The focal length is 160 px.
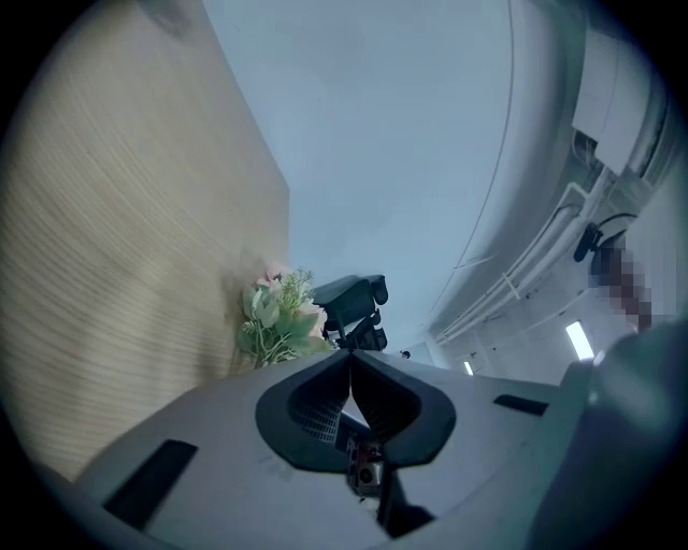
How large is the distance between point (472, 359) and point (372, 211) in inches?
181.82

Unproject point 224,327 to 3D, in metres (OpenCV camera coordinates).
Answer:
(-0.150, 0.065, 0.167)

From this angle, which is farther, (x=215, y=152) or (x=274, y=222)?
(x=274, y=222)

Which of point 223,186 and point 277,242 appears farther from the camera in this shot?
point 277,242

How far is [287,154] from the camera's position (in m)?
0.550

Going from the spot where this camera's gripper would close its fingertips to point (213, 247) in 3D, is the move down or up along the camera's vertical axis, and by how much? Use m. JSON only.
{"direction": "up", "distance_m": 0.090}

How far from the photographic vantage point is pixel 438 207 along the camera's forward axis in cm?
96.8

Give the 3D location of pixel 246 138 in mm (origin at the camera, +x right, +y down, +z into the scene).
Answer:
(-282, -387, 336)

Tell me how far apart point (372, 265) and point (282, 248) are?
0.960m

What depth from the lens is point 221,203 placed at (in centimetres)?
21.8

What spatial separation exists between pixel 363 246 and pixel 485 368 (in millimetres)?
4324

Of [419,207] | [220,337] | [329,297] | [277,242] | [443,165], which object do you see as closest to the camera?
[220,337]

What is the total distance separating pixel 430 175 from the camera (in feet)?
2.511

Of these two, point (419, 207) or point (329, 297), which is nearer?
point (419, 207)

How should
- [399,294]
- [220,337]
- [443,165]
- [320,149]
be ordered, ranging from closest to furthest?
1. [220,337]
2. [320,149]
3. [443,165]
4. [399,294]

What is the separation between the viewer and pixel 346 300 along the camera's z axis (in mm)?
1347

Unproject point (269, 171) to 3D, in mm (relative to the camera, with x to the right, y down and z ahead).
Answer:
(-263, -352, 470)

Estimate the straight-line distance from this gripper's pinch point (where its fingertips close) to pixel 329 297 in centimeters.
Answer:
142.3

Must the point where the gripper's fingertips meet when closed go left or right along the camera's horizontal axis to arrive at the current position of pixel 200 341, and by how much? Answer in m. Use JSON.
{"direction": "left", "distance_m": 0.159}

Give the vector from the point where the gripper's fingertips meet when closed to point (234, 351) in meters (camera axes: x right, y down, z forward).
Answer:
(-0.147, 0.044, 0.059)

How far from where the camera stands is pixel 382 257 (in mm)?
1249

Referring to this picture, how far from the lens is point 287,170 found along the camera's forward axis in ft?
1.980

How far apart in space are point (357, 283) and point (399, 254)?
16.64 inches

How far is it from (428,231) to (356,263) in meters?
0.602

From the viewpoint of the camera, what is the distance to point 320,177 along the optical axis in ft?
2.207

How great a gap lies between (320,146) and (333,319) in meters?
0.985

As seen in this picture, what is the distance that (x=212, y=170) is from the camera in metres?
0.199
